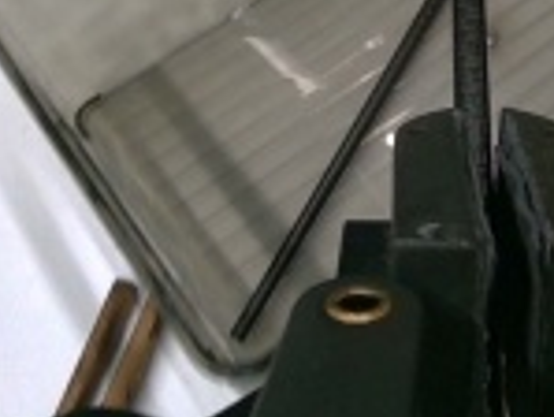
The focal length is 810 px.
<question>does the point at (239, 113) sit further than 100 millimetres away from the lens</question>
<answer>yes</answer>
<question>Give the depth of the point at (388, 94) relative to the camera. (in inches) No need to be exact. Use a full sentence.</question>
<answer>The camera sees the point at (388, 94) at a depth of 10 inches.</answer>
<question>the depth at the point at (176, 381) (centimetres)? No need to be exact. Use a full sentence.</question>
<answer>The estimated depth of the point at (176, 381) from the camera is 24 centimetres.</answer>
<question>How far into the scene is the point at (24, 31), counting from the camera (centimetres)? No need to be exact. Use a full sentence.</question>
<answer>Measured from the camera, the point at (24, 31) is 26 centimetres away.</answer>
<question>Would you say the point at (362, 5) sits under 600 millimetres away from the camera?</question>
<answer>yes</answer>
